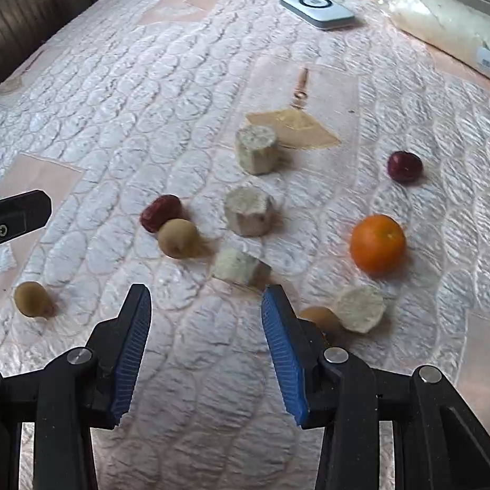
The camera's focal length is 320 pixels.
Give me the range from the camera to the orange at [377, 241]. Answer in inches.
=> Looks like 6.1 inches.
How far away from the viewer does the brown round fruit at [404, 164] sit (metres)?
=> Around 0.185 metres.
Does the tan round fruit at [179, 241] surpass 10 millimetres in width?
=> Yes.
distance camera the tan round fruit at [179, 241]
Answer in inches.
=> About 7.3 inches from the camera.
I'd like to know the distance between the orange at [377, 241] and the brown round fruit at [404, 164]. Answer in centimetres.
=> Around 7.0 centimetres.
